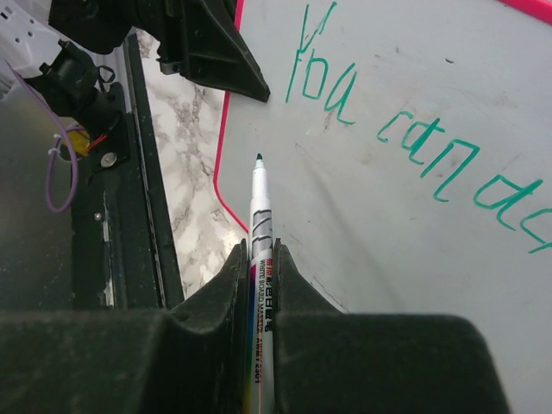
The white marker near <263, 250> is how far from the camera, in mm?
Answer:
Approximately 131 mm
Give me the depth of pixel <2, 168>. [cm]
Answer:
Approximately 63.4 cm
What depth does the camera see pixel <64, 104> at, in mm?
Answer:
Approximately 501 mm
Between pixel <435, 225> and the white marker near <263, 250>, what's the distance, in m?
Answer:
Approximately 0.131 m
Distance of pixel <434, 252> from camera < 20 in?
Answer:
Yes
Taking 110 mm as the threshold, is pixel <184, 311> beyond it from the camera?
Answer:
No
